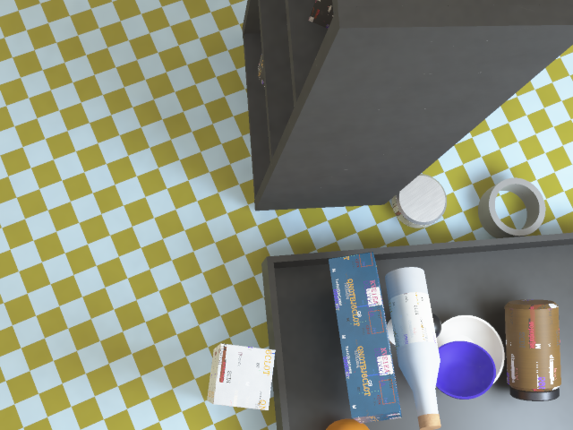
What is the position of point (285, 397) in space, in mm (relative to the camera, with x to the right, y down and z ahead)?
(-2, 263, 1150)

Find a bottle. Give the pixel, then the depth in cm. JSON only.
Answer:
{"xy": [415, 339], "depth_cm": 113.6}

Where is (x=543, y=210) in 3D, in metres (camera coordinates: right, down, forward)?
(0.418, -0.008, 1.293)

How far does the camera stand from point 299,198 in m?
1.21

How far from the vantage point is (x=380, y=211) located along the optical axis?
130.6cm

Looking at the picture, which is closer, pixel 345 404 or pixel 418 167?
pixel 418 167

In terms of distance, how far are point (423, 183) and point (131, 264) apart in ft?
1.59

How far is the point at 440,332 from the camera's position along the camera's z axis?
125.5cm

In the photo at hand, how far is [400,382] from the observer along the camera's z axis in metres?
1.25

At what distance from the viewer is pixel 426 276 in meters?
1.29

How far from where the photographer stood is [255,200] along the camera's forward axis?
4.138 feet

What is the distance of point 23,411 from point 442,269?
0.68 meters

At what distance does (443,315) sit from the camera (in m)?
1.28

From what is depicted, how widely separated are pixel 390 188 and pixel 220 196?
275 millimetres

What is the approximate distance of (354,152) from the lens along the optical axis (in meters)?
0.98

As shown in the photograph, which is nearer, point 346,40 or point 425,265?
point 346,40

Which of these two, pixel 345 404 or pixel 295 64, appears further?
pixel 345 404

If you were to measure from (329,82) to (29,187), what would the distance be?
672 mm
